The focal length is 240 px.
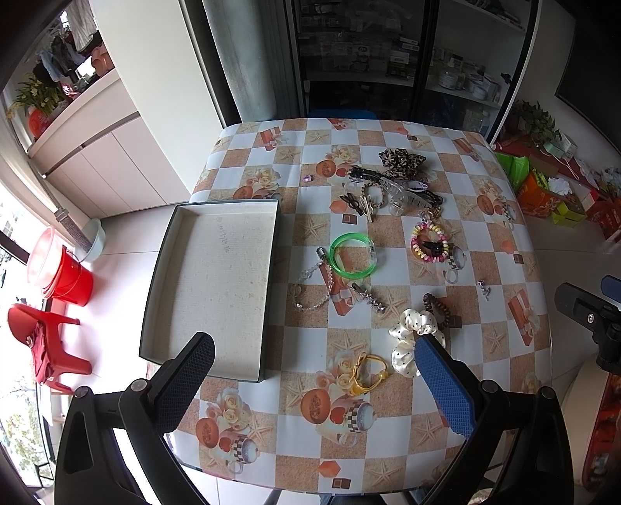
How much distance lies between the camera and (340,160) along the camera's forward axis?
474 mm

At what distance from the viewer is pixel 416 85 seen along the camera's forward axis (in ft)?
2.24

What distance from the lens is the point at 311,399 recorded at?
0.30 metres

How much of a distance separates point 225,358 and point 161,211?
1217 mm

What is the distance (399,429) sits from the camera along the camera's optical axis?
0.27 metres

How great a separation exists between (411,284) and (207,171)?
1.624ft

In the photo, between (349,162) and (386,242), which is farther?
(349,162)

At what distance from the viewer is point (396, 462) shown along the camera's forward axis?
24.5 centimetres

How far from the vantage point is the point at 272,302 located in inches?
14.22

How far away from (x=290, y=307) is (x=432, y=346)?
0.910 feet

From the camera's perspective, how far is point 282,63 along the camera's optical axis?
0.53m

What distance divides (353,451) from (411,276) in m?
0.28

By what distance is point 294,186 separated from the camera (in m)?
0.45

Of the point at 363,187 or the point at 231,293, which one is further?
the point at 363,187

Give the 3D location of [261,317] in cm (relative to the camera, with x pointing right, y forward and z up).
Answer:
(-7.9, 35.0, -7.9)

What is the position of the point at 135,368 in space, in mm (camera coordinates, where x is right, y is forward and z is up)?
(-863, 845, -502)

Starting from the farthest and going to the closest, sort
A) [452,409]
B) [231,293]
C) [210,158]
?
[210,158] → [231,293] → [452,409]

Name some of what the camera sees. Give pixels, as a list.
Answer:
- plant [33,93]
- red chair [47,342]
